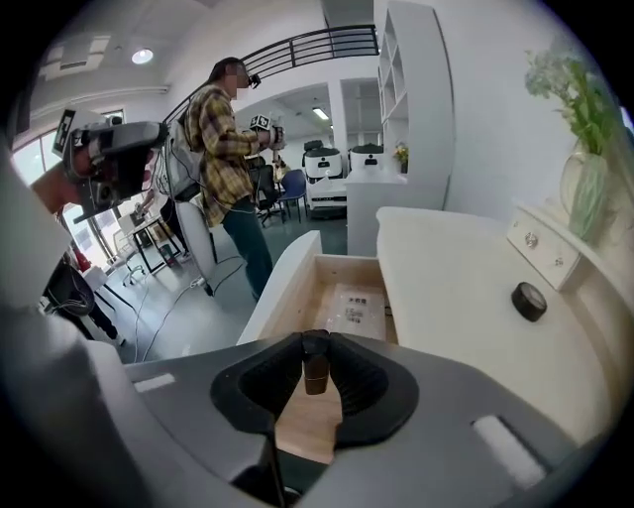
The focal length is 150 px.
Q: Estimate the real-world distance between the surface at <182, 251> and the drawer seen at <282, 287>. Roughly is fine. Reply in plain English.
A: The estimated distance from the drawer seen at <282, 287> to the surface at <182, 251> is 105 in.
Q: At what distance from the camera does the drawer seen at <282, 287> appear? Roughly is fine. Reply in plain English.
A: The drawer seen at <282, 287> appears at a camera distance of 9 in.
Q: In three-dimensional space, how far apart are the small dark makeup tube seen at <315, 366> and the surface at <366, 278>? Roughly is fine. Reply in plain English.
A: The straight-line distance between the small dark makeup tube seen at <315, 366> and the surface at <366, 278> is 10 in.
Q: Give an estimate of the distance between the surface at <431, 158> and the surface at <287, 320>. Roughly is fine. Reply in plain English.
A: The Euclidean distance from the surface at <431, 158> to the surface at <287, 320> measures 38 in.
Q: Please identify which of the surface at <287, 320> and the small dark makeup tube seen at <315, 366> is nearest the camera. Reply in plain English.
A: Depth-wise, of the surface at <287, 320> and the small dark makeup tube seen at <315, 366>, the nearer is the small dark makeup tube seen at <315, 366>.
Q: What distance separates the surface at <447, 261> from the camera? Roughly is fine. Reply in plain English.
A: The range from the camera to the surface at <447, 261> is 7 in.
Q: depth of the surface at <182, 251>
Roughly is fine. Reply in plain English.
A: The distance from the camera to the surface at <182, 251> is 75 in.
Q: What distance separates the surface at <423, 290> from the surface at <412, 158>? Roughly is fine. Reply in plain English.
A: The distance from the surface at <423, 290> to the surface at <412, 158> is 32 in.
